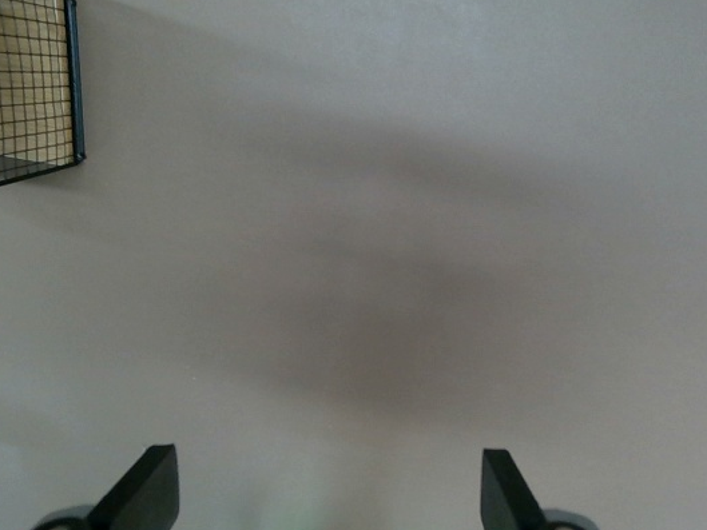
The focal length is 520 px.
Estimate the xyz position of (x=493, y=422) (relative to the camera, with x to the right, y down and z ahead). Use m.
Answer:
(0.160, 0.179, 0.580)

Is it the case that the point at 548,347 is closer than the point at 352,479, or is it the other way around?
the point at 548,347

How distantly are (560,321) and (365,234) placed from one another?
0.221 meters

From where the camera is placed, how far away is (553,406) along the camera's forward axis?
1.851 feet

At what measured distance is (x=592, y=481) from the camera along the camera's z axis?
1.950ft

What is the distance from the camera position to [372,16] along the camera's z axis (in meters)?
0.448

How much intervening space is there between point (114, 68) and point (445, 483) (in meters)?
0.575

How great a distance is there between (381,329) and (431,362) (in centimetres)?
6.7

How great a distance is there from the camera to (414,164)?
19.21 inches

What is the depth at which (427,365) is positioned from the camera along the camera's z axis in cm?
56.3

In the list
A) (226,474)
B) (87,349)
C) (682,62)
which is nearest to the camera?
(682,62)

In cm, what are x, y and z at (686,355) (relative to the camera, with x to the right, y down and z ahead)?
(34.9, 9.5, 52.6)

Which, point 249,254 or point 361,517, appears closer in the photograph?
point 249,254

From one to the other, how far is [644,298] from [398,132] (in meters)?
0.298

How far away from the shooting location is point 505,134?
18.47 inches

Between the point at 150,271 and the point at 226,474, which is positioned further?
the point at 226,474

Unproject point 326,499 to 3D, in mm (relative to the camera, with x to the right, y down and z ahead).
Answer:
(-33, 296, 646)

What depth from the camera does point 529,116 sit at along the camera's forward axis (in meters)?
0.461

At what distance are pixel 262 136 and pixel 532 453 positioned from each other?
460 millimetres

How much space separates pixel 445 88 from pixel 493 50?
51mm

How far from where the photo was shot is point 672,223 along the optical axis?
0.480m

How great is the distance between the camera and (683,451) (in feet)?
1.861

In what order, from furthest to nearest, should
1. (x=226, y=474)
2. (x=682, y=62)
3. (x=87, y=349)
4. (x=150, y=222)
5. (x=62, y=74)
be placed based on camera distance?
1. (x=226, y=474)
2. (x=87, y=349)
3. (x=150, y=222)
4. (x=62, y=74)
5. (x=682, y=62)
